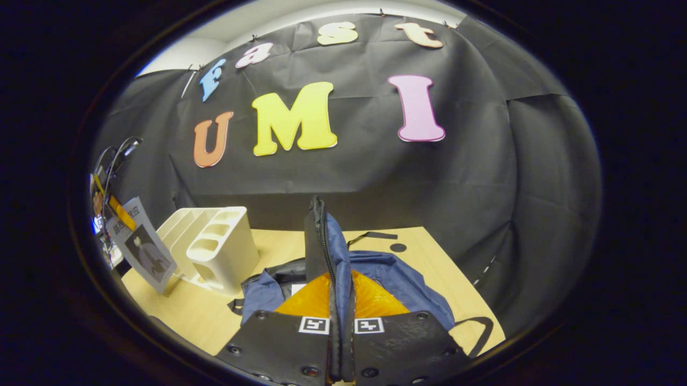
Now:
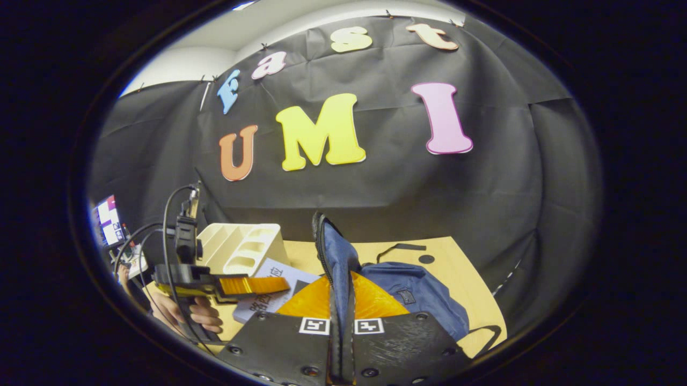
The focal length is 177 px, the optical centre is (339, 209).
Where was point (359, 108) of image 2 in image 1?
[334, 95]
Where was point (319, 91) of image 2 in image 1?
[297, 79]
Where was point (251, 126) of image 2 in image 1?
[227, 112]
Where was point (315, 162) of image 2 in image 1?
[287, 147]
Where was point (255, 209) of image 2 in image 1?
[223, 196]
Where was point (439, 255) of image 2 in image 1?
[411, 245]
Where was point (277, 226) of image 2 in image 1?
[243, 208]
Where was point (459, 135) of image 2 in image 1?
[431, 124]
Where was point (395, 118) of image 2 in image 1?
[370, 106]
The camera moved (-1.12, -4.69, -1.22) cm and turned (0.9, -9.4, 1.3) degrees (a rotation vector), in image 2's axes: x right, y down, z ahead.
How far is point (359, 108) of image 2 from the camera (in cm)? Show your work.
Same point in image 1: (334, 95)
Lens distortion: too large to triangulate
Depth ≈ 53.9 cm
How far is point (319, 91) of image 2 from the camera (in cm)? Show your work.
Same point in image 1: (297, 79)
Lens distortion: too large to triangulate
Depth ≈ 56.8 cm
